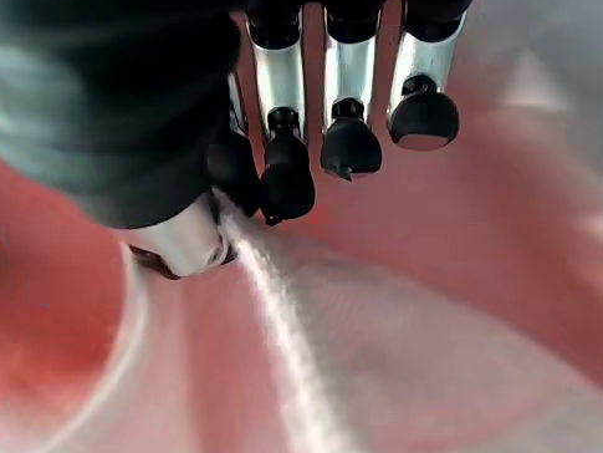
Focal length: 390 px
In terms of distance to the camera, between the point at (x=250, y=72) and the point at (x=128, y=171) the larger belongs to the point at (x=250, y=72).
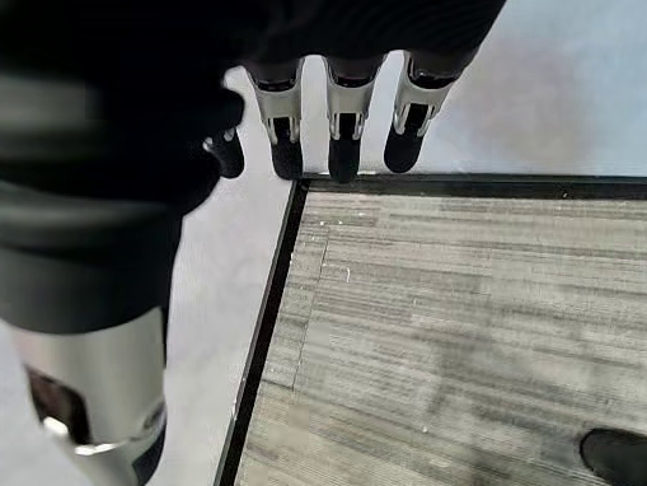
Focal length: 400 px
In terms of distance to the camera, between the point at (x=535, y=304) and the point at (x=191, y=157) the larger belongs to the point at (x=535, y=304).
